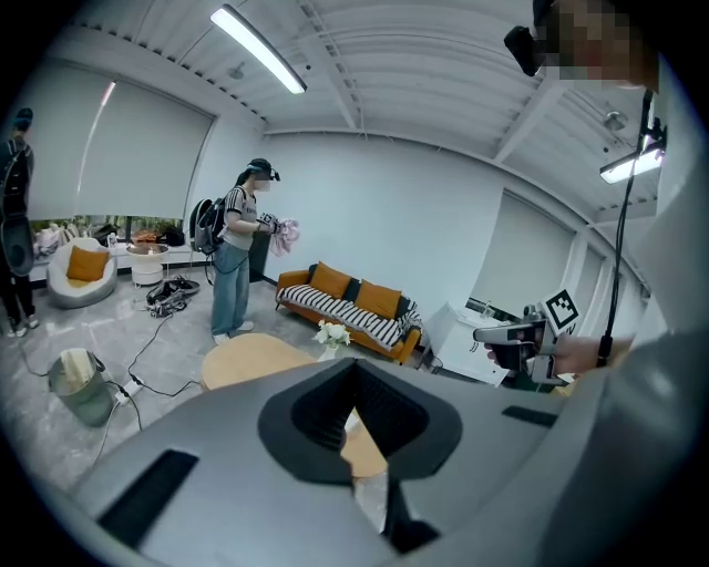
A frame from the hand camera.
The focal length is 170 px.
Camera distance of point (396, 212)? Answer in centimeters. about 204.0 centimeters
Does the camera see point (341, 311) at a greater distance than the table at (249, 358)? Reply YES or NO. YES
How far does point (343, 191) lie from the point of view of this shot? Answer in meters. about 2.177 meters
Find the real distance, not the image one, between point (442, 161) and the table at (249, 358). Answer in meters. about 2.803 meters
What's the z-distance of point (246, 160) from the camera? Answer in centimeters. about 230.8 centimeters
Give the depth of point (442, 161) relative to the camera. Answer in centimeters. about 177.3 centimeters
